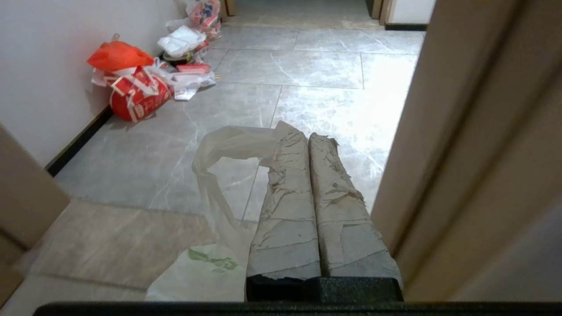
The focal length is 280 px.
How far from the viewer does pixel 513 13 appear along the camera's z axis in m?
0.246

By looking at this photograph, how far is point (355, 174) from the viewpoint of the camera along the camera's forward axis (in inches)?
40.10

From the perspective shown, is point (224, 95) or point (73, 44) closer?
point (73, 44)

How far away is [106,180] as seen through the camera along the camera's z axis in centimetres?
104.4

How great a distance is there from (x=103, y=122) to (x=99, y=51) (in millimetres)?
326

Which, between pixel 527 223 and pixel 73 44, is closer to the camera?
pixel 527 223

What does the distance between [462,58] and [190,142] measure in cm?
103.9

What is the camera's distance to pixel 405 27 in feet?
6.194

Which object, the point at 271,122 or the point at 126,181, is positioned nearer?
the point at 126,181

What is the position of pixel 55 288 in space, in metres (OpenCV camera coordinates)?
(-0.616, 0.347, 0.769)

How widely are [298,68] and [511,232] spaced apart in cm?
139.4

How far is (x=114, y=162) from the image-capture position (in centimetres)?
111.1

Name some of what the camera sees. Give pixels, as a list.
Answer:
- trash bag (220, 184)

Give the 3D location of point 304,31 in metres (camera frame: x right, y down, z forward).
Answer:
(0.156, -0.897, 1.959)

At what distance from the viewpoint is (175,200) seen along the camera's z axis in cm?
96.4

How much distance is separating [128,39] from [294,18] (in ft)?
4.030

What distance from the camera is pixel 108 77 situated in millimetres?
1163

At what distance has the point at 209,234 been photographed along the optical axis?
2.844 ft
